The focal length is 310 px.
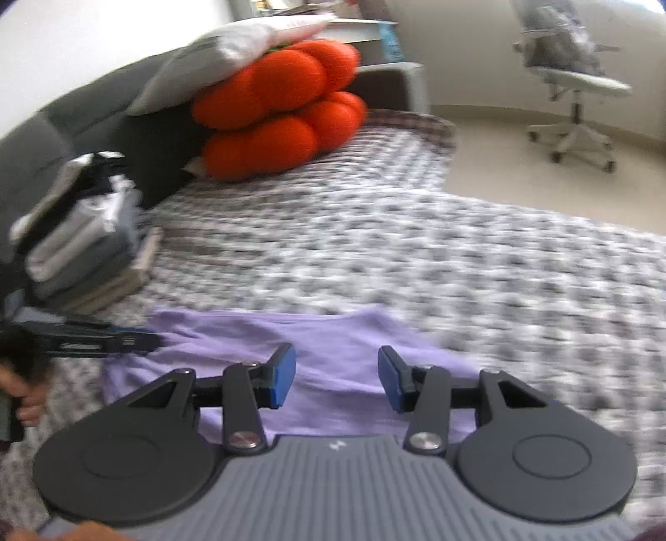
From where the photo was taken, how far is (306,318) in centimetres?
24.1

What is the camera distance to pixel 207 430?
172 mm

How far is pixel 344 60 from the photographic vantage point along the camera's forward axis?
0.502 m

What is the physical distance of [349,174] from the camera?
492 millimetres

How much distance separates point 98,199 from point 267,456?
1.417 ft

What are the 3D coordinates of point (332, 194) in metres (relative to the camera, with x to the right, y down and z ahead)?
(-0.003, -0.110, 0.404)

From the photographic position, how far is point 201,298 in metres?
0.342

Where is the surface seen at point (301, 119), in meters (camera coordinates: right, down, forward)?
(-0.062, -0.299, 0.535)

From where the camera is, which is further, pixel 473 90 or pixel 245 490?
pixel 473 90

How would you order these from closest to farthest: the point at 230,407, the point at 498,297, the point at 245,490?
the point at 245,490, the point at 230,407, the point at 498,297

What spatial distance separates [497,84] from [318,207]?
2026 mm

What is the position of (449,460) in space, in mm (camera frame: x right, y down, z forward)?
(23, 36, 50)

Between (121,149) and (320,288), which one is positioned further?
(121,149)

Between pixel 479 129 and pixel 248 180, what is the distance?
5.467 feet

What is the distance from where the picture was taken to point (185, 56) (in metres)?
0.428

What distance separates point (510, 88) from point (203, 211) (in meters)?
2.094

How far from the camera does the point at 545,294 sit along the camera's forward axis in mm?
212

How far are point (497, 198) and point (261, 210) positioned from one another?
962mm

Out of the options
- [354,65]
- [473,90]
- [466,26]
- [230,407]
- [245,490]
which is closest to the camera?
[245,490]

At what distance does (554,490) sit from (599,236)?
325mm

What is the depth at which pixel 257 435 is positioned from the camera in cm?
5.7

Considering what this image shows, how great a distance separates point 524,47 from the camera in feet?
3.337

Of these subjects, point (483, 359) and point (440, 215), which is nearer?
point (483, 359)
